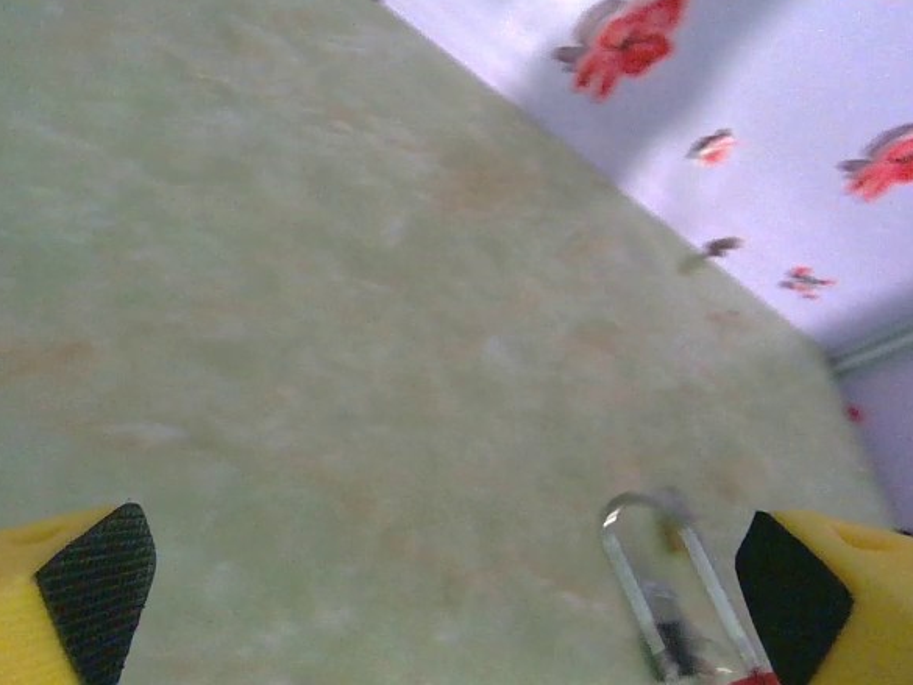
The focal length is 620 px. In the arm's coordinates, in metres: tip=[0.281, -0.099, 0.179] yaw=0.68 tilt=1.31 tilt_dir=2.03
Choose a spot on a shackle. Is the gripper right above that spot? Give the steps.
Shackle: pixel (621, 562)
Going straight down, the gripper lands at: (119, 663)
Error right in the image ≈ 0.265 m
Error up in the image ≈ 0.089 m
Image right, in the arm's axes = (cos(yaw), sin(yaw)) = (cos(0.68), sin(0.68)) = (0.778, 0.629)
Image up, in the arm's axes = (-sin(yaw), cos(yaw)) = (-0.629, 0.778)
Move = error right * image right + error up * image up = 0.265 * (0.778, 0.629) + 0.089 * (-0.629, 0.778) = (0.150, 0.236) m
Goal = tip + move = (0.281, -0.099) + (0.150, 0.236) = (0.431, 0.137) m
Length of the move = sqrt(0.150^2 + 0.236^2) = 0.280 m
Lined up (within 0.02 m)? 0.280 >= 0.02, so no
